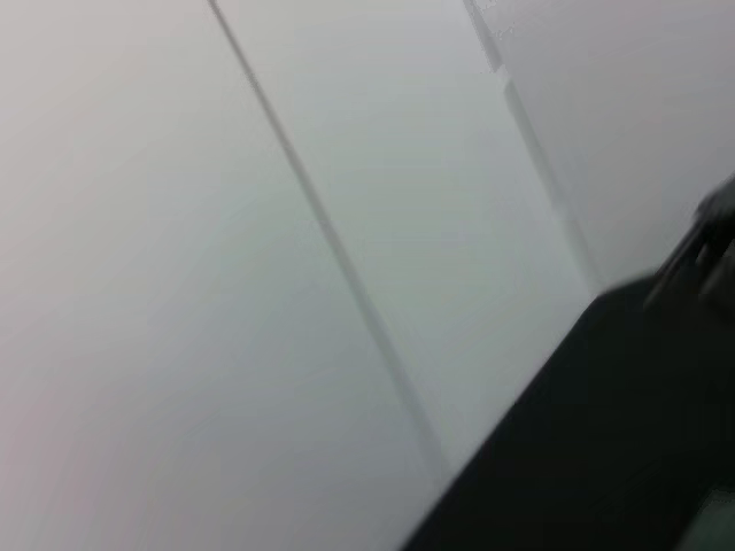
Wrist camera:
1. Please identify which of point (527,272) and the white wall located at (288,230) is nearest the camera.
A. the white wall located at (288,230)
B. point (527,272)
A
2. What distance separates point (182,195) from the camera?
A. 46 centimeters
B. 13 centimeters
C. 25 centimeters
A
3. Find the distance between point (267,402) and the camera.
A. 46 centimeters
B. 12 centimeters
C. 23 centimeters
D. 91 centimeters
A
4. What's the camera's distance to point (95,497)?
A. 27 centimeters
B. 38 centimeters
B
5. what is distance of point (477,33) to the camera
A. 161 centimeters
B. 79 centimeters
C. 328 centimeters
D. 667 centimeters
B
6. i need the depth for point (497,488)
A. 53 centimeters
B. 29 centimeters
A
